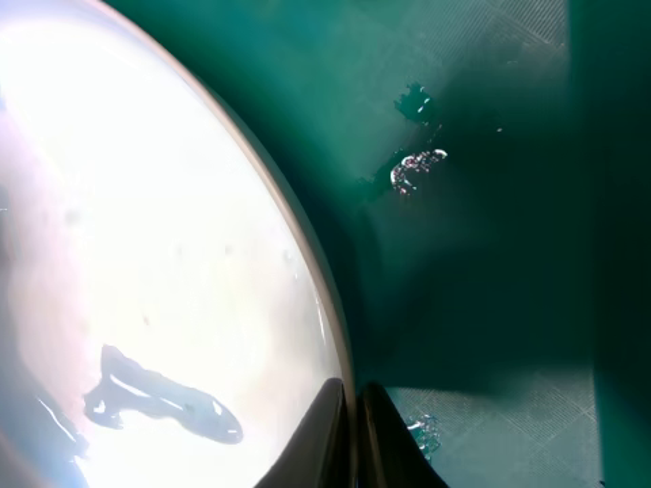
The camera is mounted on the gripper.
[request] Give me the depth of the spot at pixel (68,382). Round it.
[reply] 5 in
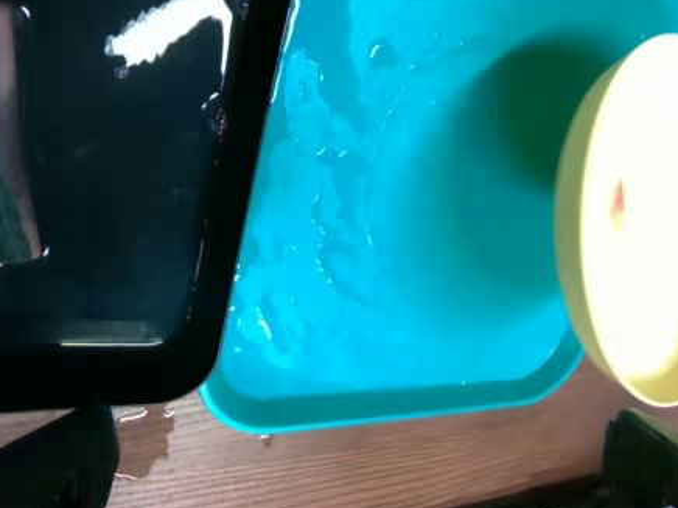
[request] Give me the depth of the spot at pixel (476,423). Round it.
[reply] 16 in
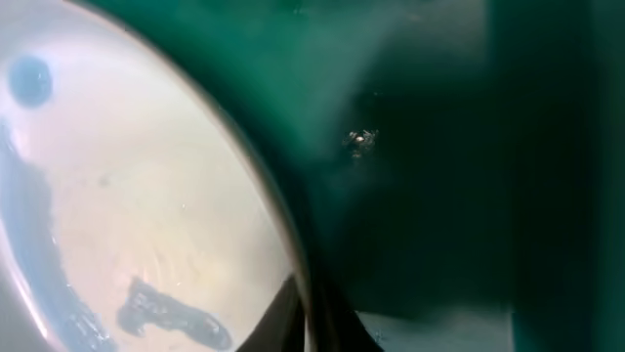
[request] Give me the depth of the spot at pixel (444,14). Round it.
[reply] 3 in
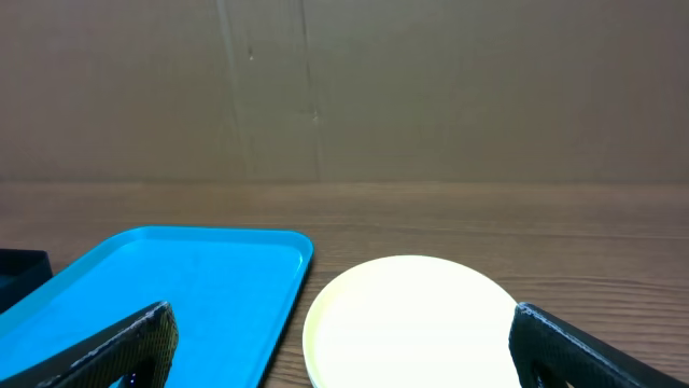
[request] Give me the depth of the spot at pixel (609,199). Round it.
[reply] 20 in
